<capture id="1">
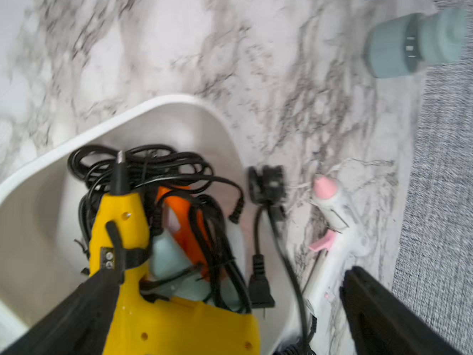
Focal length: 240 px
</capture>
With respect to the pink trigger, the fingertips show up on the left side of the frame.
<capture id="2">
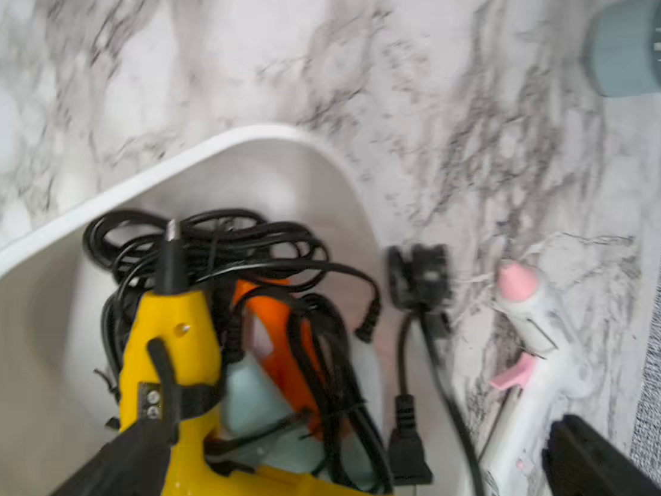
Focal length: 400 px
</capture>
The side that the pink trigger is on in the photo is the right.
